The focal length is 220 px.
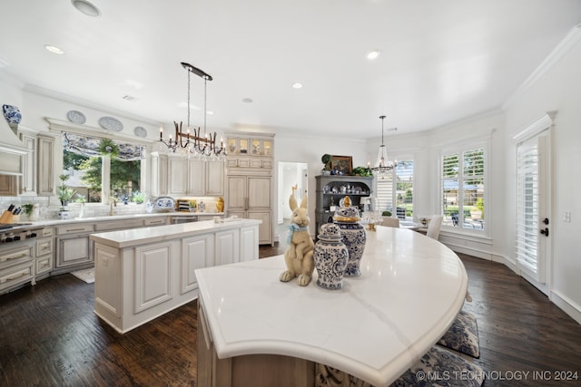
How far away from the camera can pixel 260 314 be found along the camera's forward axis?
0.75 meters

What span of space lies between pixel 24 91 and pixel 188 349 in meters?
4.75

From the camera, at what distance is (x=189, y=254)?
263 cm

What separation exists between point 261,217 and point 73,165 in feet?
12.6

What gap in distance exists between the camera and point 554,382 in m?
1.61

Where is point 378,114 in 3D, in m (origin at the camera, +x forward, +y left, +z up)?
(4.60, -1.84, 1.66)

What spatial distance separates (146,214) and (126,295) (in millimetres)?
3020

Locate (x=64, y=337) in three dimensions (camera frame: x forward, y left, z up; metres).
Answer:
(2.04, 2.10, -1.34)

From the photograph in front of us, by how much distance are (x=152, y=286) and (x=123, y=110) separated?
394cm

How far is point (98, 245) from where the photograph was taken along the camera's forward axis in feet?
7.47

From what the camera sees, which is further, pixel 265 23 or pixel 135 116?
pixel 135 116

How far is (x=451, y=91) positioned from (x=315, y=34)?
8.56ft

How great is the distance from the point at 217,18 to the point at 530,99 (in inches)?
174

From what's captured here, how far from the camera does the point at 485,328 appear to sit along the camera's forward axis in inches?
86.7

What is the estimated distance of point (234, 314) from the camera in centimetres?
76

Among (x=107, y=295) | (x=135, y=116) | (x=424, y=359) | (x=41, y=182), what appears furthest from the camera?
(x=135, y=116)

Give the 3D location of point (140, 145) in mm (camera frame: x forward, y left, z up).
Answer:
(4977, 3411, 1092)

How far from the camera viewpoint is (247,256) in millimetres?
3533

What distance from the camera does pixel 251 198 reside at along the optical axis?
17.9 ft

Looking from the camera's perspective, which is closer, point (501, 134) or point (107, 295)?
point (107, 295)

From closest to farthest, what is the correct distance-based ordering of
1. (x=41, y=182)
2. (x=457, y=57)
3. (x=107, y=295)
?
(x=107, y=295), (x=457, y=57), (x=41, y=182)

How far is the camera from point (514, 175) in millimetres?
3799
